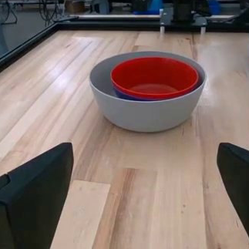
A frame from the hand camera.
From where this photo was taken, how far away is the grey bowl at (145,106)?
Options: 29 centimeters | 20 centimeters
29 centimeters
